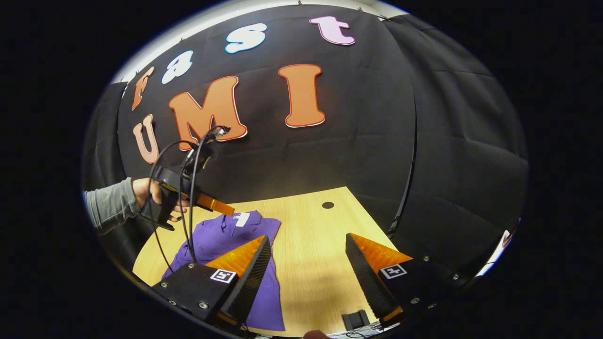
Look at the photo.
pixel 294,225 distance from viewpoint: 57 cm
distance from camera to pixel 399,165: 69 cm
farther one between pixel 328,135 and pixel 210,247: pixel 328,135
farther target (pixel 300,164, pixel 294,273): pixel 300,164
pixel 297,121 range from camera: 56 cm
